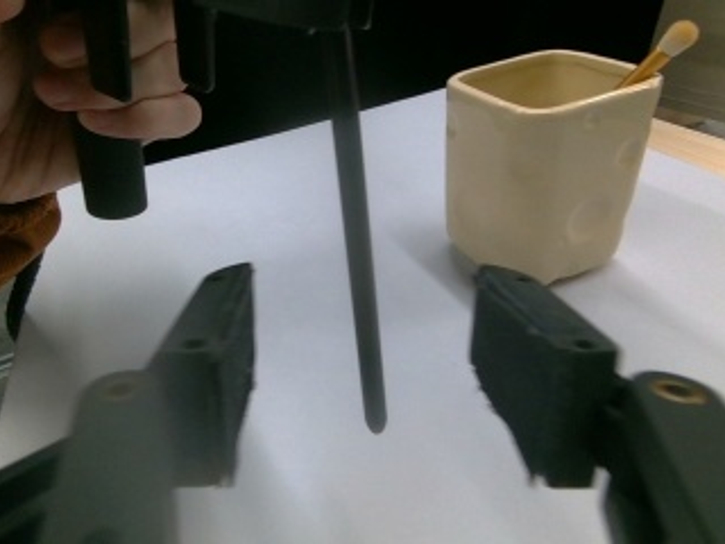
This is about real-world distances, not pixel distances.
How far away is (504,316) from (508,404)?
0.016m

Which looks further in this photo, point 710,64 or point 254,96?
point 710,64

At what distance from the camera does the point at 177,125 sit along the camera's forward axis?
0.596 ft

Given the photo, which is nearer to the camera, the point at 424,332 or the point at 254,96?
the point at 424,332

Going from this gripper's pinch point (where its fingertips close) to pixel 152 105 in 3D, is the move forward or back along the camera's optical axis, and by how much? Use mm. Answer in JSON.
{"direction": "forward", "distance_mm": 60}

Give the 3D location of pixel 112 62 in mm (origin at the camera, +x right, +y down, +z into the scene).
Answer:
(-66, -55, 123)

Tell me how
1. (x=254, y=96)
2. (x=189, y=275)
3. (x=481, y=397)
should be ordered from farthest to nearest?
(x=254, y=96), (x=189, y=275), (x=481, y=397)

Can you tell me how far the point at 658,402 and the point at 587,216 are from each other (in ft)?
0.725

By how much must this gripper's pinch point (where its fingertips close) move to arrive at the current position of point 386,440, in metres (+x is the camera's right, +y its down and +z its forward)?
(0.011, 0.068, 0.110)

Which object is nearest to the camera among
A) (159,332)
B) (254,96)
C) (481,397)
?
(481,397)

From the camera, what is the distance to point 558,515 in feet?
0.630

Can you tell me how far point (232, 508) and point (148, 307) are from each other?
0.164 m

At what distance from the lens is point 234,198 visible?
0.428 meters

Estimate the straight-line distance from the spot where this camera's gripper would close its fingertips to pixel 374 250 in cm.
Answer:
23.1

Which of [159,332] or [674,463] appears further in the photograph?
[159,332]

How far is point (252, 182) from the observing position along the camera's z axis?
452 mm

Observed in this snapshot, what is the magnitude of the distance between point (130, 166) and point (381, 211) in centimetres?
22.4

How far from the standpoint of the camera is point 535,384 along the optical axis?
0.079 meters

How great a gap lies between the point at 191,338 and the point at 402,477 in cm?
16.1

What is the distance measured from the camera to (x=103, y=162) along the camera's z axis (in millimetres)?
182

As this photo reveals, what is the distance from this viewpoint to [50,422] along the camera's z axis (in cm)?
24.5

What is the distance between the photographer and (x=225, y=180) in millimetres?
462

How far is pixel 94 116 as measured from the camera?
0.555 feet

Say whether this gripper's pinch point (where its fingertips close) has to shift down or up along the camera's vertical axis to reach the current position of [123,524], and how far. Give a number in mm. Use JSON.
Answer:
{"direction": "down", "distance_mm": 17}

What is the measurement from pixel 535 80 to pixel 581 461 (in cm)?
27.2

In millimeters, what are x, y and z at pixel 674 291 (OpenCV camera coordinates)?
(170, 11, 284)

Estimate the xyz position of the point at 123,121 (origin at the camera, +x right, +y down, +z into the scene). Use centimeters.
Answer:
(-8.7, -5.5, 17.1)
